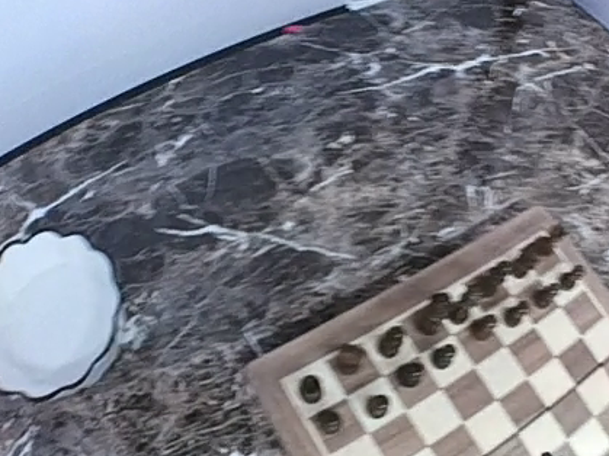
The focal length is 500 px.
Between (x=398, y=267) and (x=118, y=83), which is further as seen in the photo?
(x=118, y=83)

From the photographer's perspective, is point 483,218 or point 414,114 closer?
point 483,218

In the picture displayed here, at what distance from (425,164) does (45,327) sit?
14.50 inches

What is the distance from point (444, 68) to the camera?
1.721 feet

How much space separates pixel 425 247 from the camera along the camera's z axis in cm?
41.7

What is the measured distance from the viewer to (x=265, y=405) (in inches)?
12.99

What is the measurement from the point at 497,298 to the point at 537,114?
0.243 metres

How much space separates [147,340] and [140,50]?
1.028ft

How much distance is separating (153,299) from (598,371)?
36.3 centimetres

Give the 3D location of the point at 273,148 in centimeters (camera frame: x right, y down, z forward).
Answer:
(-2.9, -7.5, 46.9)

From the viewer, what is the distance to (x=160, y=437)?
341mm

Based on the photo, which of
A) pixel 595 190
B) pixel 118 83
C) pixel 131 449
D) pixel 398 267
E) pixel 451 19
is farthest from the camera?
pixel 451 19

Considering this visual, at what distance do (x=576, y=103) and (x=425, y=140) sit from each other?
0.206 m

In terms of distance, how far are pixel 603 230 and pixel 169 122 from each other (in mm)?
444

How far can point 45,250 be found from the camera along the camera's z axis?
381 millimetres

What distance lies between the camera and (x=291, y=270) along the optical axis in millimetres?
408

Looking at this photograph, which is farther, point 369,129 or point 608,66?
point 608,66

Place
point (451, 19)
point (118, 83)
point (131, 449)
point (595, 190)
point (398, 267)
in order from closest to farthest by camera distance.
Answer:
point (131, 449) < point (398, 267) < point (595, 190) < point (118, 83) < point (451, 19)

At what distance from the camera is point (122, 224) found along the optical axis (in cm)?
43.0

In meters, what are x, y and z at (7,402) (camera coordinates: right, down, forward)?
(-0.248, 0.144, 0.349)

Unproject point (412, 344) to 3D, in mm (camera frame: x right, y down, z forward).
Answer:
(78, 85, 350)

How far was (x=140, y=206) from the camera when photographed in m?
0.438

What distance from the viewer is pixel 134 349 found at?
0.375 m
